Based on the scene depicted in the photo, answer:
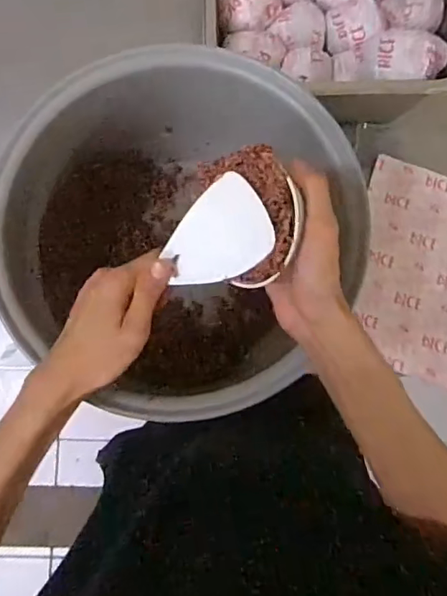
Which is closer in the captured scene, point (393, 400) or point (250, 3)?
point (393, 400)

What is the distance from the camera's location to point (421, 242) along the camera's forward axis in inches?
28.25

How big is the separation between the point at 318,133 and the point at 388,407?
258mm

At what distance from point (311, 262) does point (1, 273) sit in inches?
10.91

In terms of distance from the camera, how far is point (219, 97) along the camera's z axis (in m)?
0.676

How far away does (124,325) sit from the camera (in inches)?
15.52

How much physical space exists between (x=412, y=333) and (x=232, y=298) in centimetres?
23.8

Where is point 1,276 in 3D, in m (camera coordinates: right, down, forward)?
(-0.201, -0.020, 0.461)

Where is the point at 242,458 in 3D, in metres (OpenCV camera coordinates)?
(0.018, 0.162, 0.557)

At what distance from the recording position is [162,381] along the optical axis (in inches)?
26.48

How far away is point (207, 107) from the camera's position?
678 mm

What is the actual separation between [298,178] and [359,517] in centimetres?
30.3

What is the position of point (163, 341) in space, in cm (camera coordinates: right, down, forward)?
(-7.8, 5.4, 67.8)

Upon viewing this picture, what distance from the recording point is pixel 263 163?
0.363 meters

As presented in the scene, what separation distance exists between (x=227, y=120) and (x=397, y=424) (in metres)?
0.458

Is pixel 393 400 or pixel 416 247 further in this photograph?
pixel 416 247

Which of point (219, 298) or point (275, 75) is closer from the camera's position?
point (275, 75)

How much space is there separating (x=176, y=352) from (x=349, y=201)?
30.4cm

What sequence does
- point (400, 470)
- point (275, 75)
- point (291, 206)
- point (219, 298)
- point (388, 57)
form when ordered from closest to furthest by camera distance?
point (291, 206), point (400, 470), point (275, 75), point (388, 57), point (219, 298)

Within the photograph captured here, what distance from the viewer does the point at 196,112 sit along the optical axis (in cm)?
67.9

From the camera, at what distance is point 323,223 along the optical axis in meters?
0.377

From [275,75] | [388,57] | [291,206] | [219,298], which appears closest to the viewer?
[291,206]

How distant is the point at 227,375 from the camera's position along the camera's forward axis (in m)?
0.681
